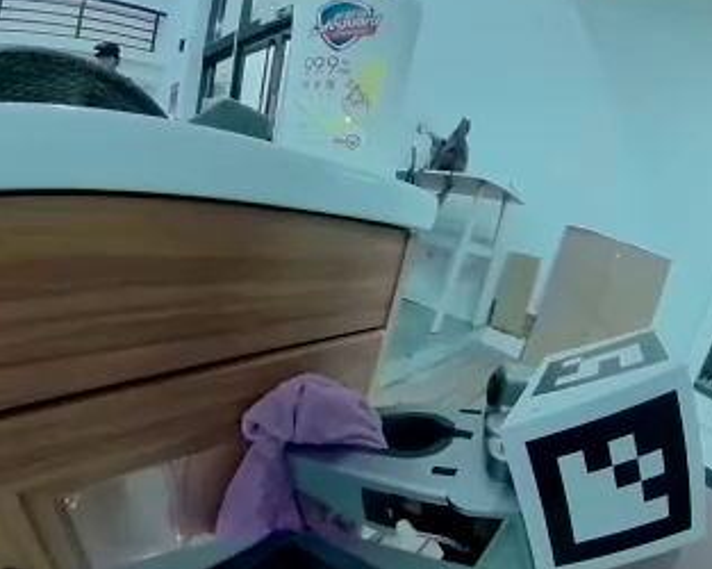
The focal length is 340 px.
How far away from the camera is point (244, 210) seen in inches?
5.46

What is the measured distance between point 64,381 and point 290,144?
8.27 inches

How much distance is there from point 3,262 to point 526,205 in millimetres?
2371

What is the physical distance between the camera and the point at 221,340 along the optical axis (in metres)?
0.145

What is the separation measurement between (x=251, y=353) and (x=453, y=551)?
13.7 cm

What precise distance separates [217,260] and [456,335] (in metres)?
1.805

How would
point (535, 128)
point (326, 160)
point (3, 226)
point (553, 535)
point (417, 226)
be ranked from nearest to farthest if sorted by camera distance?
point (3, 226), point (553, 535), point (326, 160), point (417, 226), point (535, 128)

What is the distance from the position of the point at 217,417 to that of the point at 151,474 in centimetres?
4.7

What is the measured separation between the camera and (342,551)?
0.248 ft

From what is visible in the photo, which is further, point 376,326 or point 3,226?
point 376,326

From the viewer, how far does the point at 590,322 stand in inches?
72.80

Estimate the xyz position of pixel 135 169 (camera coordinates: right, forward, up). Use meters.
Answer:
(-0.068, 0.097, 0.040)

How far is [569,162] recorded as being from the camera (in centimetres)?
194.9

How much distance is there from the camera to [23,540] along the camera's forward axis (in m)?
0.075

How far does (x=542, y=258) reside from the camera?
6.664 ft

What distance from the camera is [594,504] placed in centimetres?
9.0

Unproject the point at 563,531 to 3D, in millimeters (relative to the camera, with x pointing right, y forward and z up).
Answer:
(75, 92, -78)

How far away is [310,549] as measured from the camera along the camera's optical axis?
7.6 cm

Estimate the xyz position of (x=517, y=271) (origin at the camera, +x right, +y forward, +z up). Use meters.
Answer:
(0.985, 2.106, 0.099)

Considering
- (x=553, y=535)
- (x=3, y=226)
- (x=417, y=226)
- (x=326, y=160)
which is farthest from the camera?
(x=417, y=226)

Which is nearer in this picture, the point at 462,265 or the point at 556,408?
the point at 556,408

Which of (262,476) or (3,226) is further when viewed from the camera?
(262,476)

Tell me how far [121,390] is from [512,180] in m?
2.392
